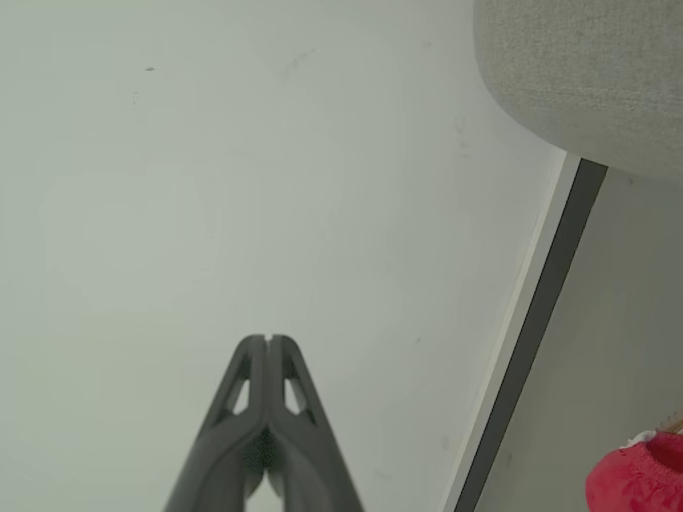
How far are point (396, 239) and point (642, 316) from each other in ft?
1.040

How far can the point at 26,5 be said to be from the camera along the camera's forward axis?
1.686 feet

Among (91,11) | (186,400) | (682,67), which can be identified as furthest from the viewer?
(186,400)

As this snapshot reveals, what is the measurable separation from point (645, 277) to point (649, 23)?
499mm

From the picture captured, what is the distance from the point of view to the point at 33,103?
545mm

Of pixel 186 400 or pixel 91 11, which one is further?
pixel 186 400

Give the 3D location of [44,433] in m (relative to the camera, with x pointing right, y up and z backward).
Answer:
(-0.472, -0.279, -0.690)

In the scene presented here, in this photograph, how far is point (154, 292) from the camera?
2.147 feet

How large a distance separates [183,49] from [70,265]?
31.0cm

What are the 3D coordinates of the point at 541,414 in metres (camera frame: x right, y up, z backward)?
(0.315, -0.252, -0.794)

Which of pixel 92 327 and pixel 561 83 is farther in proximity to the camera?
pixel 92 327

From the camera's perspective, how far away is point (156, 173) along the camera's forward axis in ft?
1.982

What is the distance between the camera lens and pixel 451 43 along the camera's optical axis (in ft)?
2.073

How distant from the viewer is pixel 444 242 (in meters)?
0.723

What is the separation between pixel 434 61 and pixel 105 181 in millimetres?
429

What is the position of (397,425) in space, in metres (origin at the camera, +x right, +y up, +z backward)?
(0.094, -0.288, -0.825)

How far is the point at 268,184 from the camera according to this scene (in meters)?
0.640

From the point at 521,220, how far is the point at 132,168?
0.533 meters

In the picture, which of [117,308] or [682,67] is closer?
[682,67]

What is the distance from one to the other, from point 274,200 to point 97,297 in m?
0.280

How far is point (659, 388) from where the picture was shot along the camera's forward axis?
0.603 metres

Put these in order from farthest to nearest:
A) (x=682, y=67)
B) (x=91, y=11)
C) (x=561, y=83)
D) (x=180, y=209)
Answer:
(x=180, y=209), (x=91, y=11), (x=561, y=83), (x=682, y=67)

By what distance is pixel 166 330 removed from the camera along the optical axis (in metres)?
0.677
